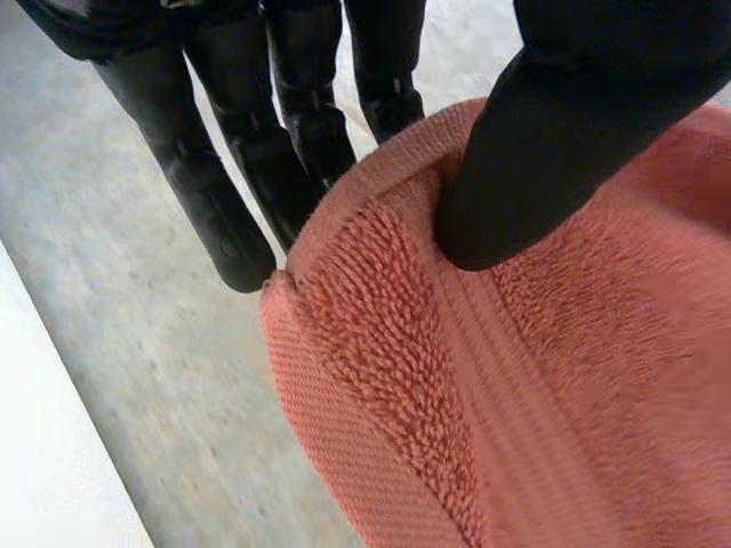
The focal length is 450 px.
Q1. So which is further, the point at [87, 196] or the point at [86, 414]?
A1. The point at [87, 196].

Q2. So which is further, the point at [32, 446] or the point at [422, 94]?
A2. The point at [422, 94].

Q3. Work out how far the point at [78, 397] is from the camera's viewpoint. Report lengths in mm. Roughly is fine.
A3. Approximately 600 millimetres.

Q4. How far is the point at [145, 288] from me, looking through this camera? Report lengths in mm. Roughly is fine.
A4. Approximately 652 millimetres.

